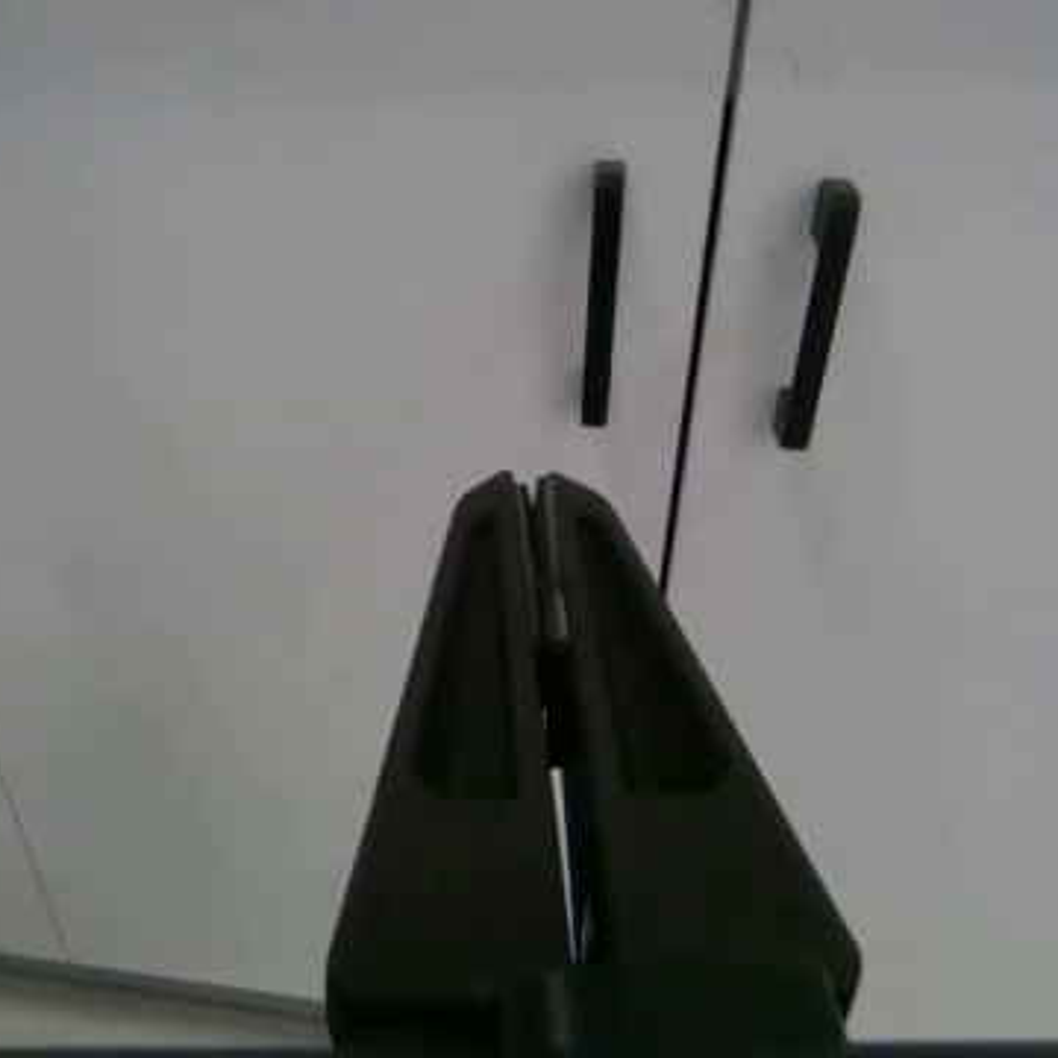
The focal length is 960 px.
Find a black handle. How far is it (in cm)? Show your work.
Pixel: (839, 201)
Endpoints: (790, 449), (842, 181)
Apparent size = √((842 − 790)² + (449 − 181)²) = 273 px
Physical size ≈ 10.1 cm
Depth = focal length × physical size / apparent size = 960 × 10.1 / 273 = 35.5 cm
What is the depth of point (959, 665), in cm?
45.2
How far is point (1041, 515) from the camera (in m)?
0.404
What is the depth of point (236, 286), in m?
0.407
